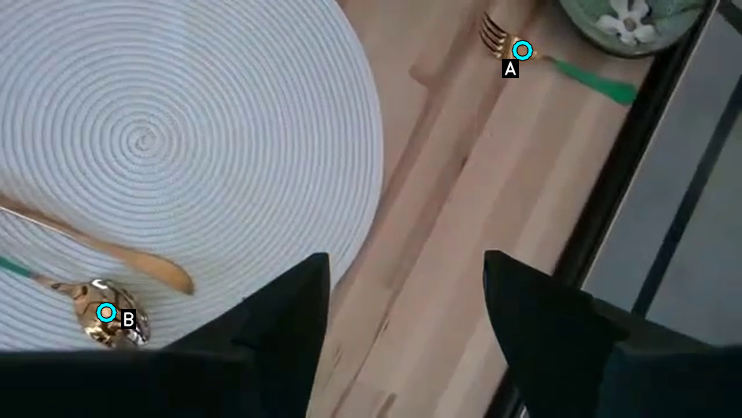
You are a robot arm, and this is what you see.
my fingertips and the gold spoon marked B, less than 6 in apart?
No.
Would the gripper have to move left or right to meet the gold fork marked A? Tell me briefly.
From what I can see, right.
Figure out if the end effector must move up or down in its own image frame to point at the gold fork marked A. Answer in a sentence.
Move the hand up.
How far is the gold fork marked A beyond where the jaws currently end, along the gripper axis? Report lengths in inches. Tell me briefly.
11.4 in in the pointing direction.
